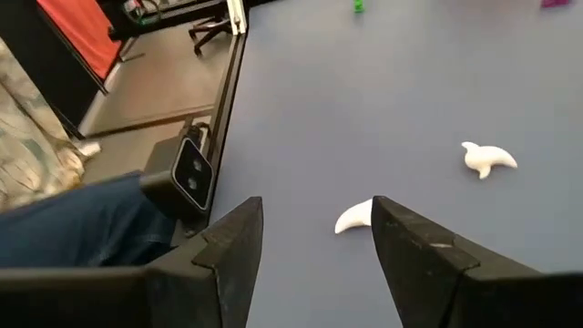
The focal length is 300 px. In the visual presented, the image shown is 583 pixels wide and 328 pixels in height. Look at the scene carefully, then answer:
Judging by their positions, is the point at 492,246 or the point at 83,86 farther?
the point at 83,86

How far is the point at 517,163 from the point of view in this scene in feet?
0.66

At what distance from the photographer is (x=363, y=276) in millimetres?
175

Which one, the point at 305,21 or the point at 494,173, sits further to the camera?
the point at 305,21

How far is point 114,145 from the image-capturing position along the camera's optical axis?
1.70 metres

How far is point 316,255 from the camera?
191 mm

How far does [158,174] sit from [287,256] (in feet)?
0.32

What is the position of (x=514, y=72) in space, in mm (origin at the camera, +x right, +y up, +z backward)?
(199, 82, -262)

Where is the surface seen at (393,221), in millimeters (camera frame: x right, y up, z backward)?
(31, -17, -89)

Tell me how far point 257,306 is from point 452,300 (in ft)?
0.45

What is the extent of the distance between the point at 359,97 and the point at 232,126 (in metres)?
0.13

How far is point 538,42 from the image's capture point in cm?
28.3

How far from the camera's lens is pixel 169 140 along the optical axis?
0.21 m

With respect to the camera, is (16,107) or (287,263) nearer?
(287,263)

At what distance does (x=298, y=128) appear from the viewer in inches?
11.04

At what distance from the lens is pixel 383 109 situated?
27.0cm

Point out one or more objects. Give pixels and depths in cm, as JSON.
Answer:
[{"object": "white trinket", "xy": [354, 216], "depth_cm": 19.2}]

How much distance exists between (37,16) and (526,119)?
249.0 centimetres
